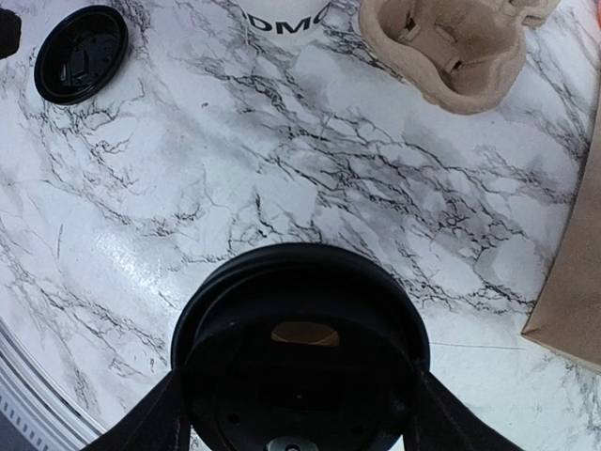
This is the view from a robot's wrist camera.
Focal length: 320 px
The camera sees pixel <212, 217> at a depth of 0.21 metres.
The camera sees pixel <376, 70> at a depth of 0.21 metres.
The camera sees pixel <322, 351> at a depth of 0.08 metres.
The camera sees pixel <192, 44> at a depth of 0.21 metres.
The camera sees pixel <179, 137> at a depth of 0.21 metres.
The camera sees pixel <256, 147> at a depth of 0.21 metres.
